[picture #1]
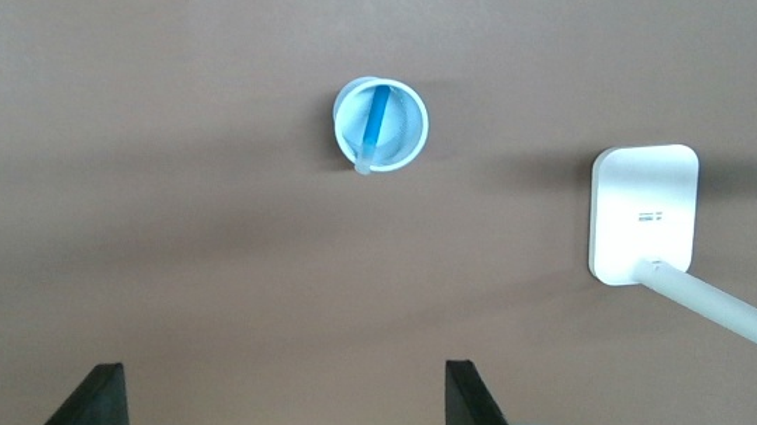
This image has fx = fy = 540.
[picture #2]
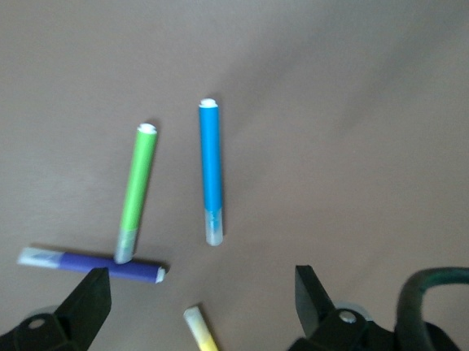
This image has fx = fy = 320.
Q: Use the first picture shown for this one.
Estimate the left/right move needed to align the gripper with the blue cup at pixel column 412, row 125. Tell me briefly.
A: 109 mm to the right, roughly.
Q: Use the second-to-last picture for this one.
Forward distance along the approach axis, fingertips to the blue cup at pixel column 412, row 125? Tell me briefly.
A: 408 mm.
